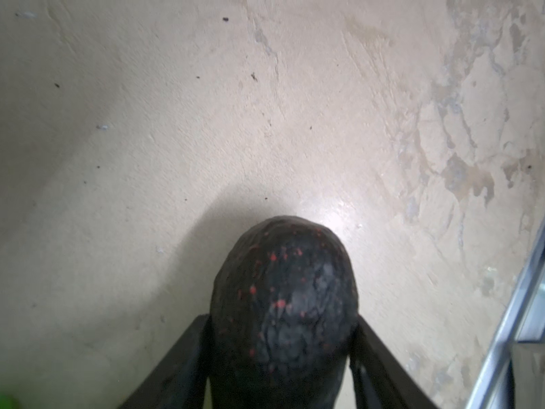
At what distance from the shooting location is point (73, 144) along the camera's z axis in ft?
0.342

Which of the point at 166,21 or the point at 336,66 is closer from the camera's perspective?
the point at 166,21

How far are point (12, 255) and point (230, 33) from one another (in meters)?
0.137

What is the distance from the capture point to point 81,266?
104 mm

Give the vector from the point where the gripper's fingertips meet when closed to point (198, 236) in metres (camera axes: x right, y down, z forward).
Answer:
(-0.039, -0.034, 0.019)

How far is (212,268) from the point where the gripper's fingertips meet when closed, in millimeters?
42

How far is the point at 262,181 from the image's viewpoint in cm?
12.3

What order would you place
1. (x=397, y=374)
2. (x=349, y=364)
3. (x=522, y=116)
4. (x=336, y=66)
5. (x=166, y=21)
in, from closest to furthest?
(x=397, y=374) < (x=349, y=364) < (x=166, y=21) < (x=336, y=66) < (x=522, y=116)

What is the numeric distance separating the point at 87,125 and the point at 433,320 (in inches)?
8.55

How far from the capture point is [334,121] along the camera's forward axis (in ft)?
0.437

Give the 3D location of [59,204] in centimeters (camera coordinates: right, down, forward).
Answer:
(-9.3, 0.0, 10.2)

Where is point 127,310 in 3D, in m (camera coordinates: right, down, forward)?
(-0.065, 0.045, 0.107)

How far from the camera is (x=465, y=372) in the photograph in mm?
150

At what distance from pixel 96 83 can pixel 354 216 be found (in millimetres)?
145

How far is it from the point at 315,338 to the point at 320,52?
0.139 meters

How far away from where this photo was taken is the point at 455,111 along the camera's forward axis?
15.4 cm

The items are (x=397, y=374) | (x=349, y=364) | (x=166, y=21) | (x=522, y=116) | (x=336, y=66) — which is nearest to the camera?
(x=397, y=374)

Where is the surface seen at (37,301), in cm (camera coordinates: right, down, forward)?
(-9.8, 3.8, 10.0)

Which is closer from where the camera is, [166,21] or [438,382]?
[166,21]

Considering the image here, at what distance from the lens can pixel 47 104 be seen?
102mm

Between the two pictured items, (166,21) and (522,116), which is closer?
(166,21)

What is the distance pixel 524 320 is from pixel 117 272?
26.6 centimetres

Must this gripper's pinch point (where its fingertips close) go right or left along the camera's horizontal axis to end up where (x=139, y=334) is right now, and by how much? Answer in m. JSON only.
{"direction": "left", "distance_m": 0.062}

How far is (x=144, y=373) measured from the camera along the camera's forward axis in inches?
4.27

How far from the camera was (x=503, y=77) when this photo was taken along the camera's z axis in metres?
0.166

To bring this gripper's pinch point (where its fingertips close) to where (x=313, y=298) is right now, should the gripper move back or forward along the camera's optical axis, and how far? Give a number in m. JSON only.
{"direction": "back", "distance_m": 0.021}

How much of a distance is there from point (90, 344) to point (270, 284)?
9.0cm
